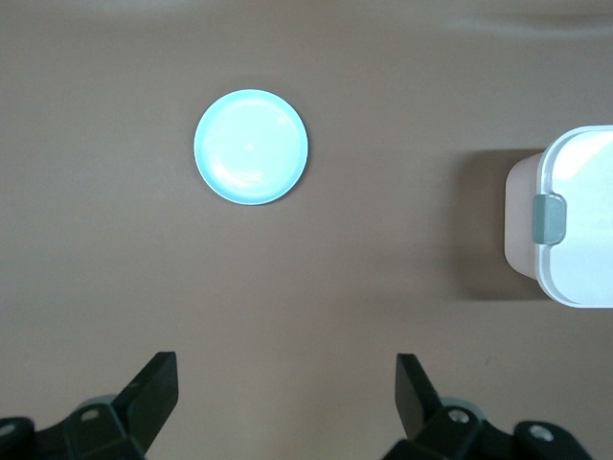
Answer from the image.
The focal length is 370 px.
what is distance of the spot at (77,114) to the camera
616 mm.
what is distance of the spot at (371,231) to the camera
631 mm.
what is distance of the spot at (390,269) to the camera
636 mm.
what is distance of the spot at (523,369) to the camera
648 mm.
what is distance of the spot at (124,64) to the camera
611 mm.
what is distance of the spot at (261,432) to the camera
655 mm.
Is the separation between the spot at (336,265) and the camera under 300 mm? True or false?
false
